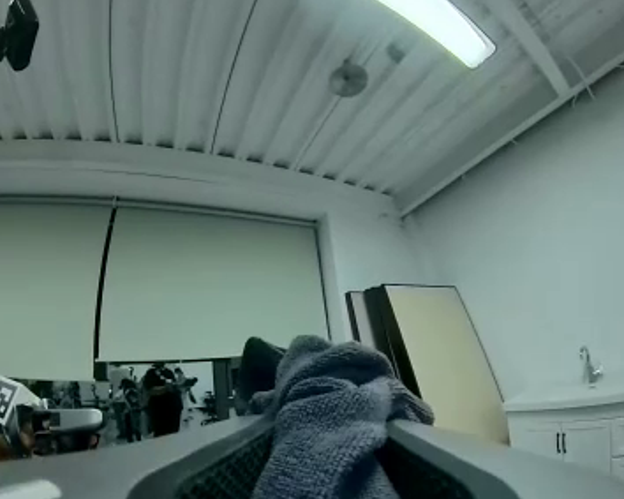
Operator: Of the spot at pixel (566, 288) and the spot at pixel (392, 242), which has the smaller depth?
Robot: the spot at pixel (566, 288)
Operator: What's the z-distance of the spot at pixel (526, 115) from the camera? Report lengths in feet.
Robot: 5.5 ft
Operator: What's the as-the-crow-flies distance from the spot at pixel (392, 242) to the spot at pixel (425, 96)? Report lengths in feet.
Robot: 4.9 ft
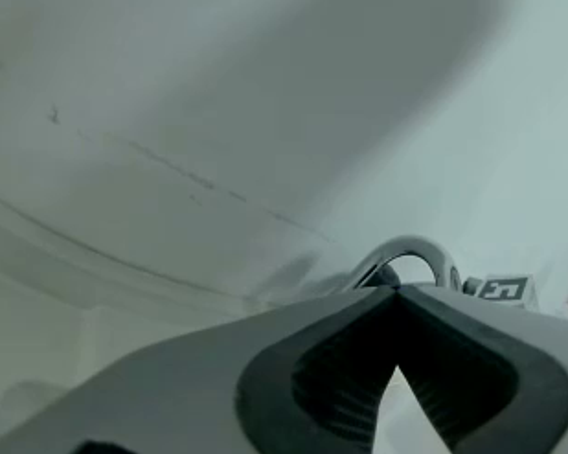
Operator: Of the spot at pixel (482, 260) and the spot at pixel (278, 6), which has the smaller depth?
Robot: the spot at pixel (278, 6)
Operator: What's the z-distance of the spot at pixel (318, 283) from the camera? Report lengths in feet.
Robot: 1.4 ft
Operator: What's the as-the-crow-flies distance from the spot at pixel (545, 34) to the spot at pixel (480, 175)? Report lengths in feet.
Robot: 1.0 ft
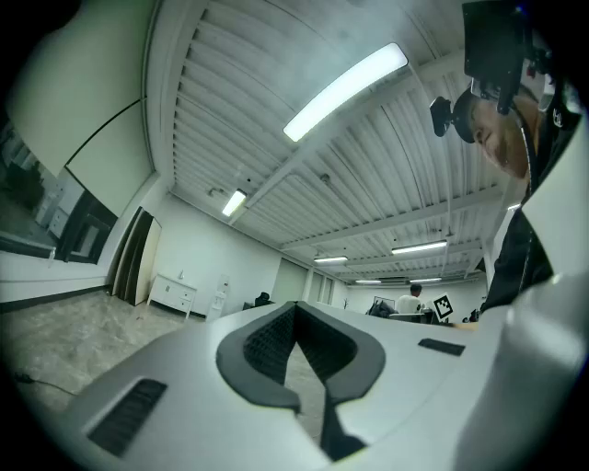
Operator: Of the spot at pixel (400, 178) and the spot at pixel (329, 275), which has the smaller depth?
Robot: the spot at pixel (400, 178)
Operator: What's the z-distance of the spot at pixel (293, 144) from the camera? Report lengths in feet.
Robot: 5.4 ft
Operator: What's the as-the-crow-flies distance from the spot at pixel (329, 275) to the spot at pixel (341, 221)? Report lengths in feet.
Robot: 12.2 ft
